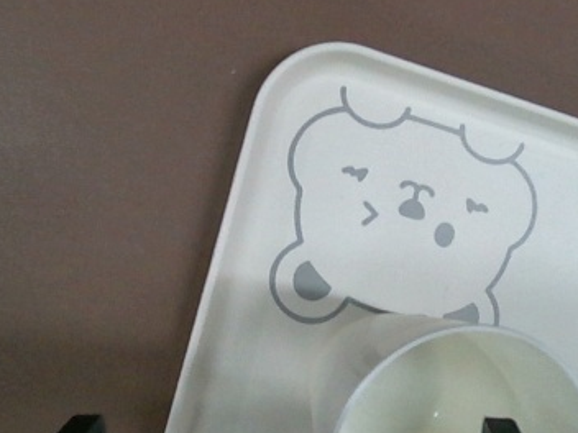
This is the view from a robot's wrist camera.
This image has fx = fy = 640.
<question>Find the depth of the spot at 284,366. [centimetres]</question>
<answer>Around 23.9cm</answer>
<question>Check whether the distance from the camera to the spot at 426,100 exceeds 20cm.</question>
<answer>Yep</answer>
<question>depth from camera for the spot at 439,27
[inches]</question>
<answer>Around 9.8in</answer>
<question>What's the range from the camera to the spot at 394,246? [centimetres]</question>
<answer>Around 24.5cm</answer>
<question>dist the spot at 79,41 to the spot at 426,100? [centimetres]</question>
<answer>Around 13.0cm</answer>
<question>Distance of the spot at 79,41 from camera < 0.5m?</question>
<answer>Yep</answer>
